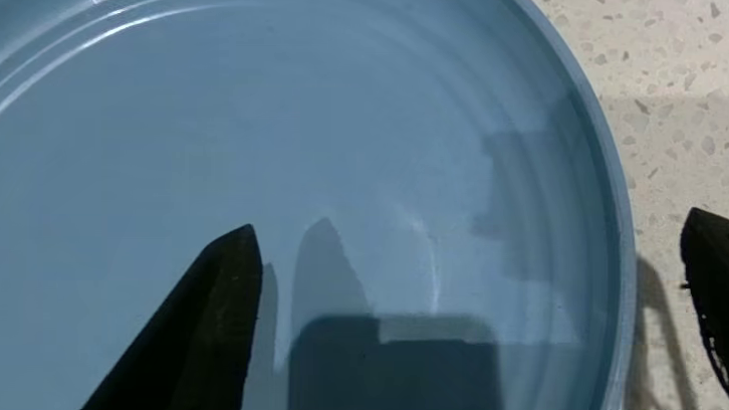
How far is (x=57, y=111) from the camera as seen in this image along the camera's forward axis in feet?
0.634

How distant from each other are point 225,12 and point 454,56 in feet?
0.218

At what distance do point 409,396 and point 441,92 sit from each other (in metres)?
0.077

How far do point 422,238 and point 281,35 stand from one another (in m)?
0.069

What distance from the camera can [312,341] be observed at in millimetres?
160

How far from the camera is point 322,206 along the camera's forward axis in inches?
6.75

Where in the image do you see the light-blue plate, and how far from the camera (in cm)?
(188, 196), 17.7 cm

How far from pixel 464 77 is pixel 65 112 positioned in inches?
4.36

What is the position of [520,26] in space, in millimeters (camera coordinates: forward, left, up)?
(154, -37, 42)

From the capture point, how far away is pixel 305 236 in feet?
0.557

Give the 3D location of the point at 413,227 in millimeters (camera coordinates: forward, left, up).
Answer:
(164, -13, -6)

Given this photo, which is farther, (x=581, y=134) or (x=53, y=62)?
(x=53, y=62)

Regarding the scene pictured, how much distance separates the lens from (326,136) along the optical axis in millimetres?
177

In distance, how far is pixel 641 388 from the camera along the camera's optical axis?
14.2cm

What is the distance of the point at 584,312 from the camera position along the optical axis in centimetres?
13.6

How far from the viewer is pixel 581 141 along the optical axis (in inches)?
5.60
